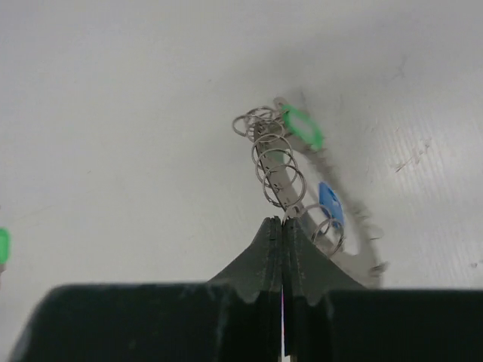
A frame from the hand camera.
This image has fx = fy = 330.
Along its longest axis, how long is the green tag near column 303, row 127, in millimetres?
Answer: Best guess, 52 millimetres.
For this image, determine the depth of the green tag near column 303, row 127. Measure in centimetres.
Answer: The camera is 31.2 centimetres from the green tag near column 303, row 127.
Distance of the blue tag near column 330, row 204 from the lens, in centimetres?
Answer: It's roughly 31.6 centimetres from the lens.
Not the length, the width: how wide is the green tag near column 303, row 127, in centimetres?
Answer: Around 2.3 centimetres, I'd say.
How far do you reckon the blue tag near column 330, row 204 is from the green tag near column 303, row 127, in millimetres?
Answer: About 80 millimetres apart.
